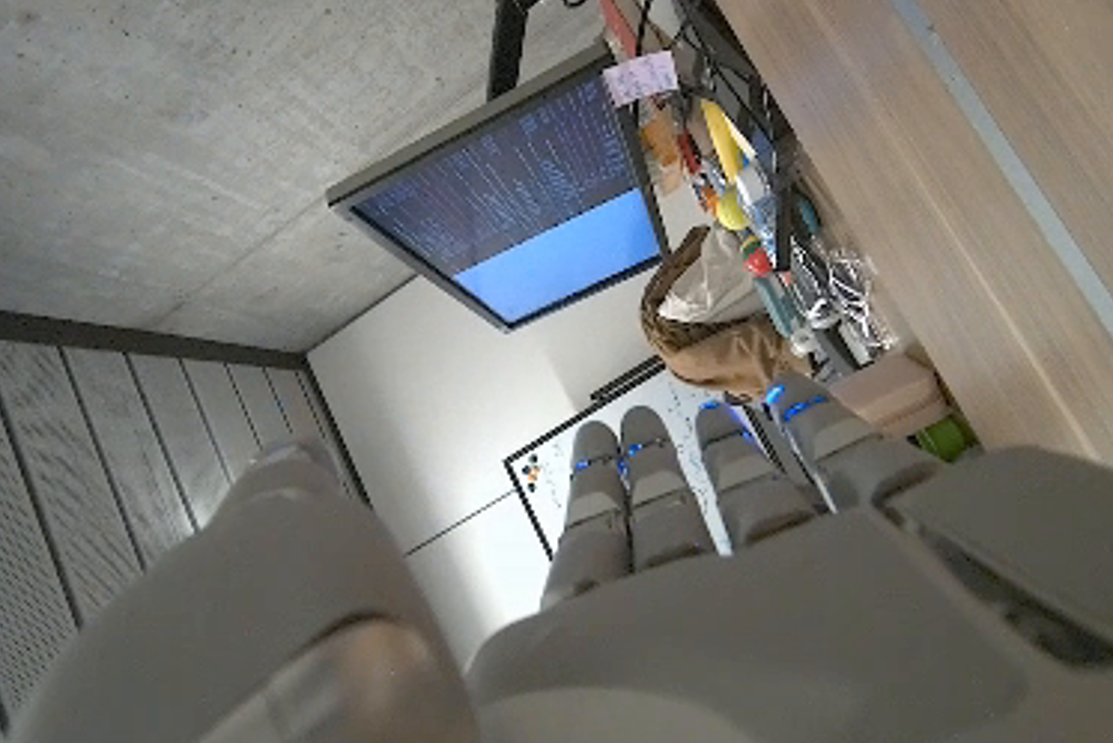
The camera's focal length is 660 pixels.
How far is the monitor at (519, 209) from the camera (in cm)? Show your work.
Actual span ≈ 36.9 cm
Opposite edges: (412, 265), (639, 147)
Span in pixels = sqrt((639 - 412)^2 + (265 - 147)^2) = 256 px
Depth = focal length * actual span / span in pixels = 660 * 36.9 / 256 = 95.1 cm
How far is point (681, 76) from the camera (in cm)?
100.9
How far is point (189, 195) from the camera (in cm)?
161.6
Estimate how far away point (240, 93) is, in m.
1.417
